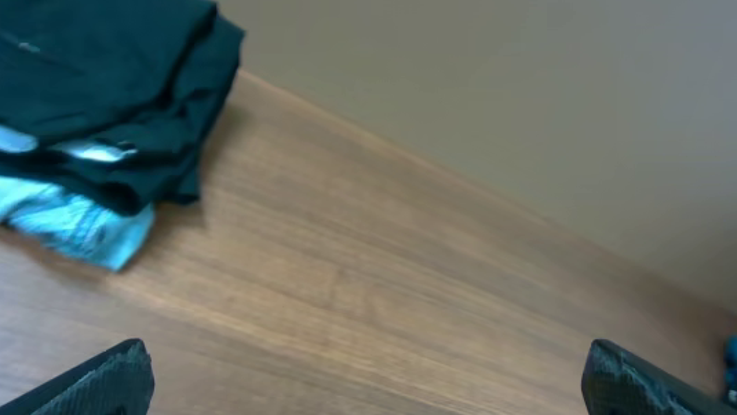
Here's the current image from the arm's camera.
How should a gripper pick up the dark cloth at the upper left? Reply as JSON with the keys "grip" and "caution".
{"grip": "pinch a raised fold or loose edge of the cloth and lift slowly", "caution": "the fabric is soft and may unfold or drag what is under it"}
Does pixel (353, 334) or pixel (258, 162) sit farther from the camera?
Pixel (258, 162).
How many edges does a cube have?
A cube has twelve edges.
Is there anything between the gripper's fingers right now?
No, the gripper's fingers are apart and aren't holding anything.
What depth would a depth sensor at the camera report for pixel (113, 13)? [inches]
About 14.7 inches.
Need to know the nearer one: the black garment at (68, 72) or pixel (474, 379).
The black garment at (68, 72).
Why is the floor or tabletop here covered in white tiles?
It isn't tiled; the surface is brown with a wood-grain look.
